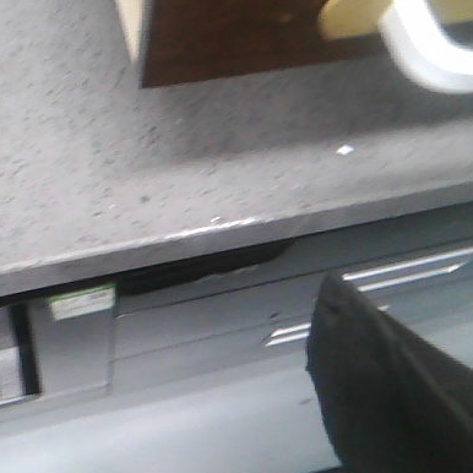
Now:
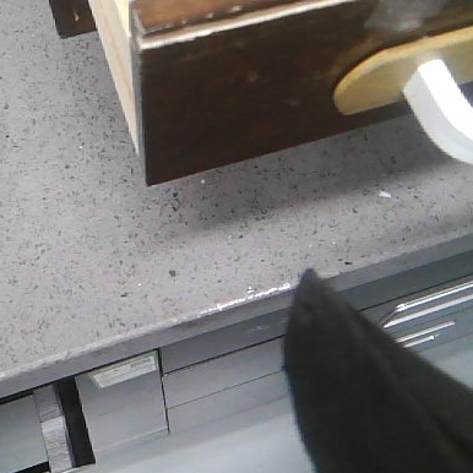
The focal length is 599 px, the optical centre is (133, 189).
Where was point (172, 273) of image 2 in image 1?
[144, 199]
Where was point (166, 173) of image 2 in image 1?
[162, 76]
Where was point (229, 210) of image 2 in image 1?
[201, 148]
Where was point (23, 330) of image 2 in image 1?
out of view
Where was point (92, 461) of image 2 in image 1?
[39, 393]
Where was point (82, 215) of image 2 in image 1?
[62, 138]
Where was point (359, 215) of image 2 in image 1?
[320, 165]
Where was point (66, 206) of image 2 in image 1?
[47, 128]
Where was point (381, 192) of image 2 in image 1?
[341, 148]
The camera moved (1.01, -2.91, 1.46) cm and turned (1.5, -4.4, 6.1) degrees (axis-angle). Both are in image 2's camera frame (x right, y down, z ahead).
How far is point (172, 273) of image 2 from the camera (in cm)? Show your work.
Same point in image 1: (144, 199)
Lens distortion: small
Corrected for the turn = (144, 199) rotated by (-1.5, 4.4, -6.1) degrees = (192, 211)
Shift in y = 211 - 273 = -62 px
Pixels from centre = 211 - 189 = 22 px
Depth = (focal length × move down - pixels from centre × move ahead) / shift = (599 × (-2.91) - 22 × 1.46) / (-62) = (-1743.09 - 32.12) / (-62) = -1775.21 / (-62) = 28.6 cm
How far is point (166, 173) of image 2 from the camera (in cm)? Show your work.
Same point in image 1: (162, 76)
Lens distortion: small
Corrected for the turn = (162, 76) rotated by (-1.5, 4.4, -6.1) degrees = (197, 87)
Shift in y = 87 - 173 = -86 px
Pixels from centre = 87 - 189 = -102 px
Depth = (focal length × move down - pixels from centre × move ahead) / shift = (599 × (-2.91) - (-102) × 1.46) / (-86) = (-1743.09 - (-148.92)) / (-86) = -1594.17 / (-86) = 18.5 cm
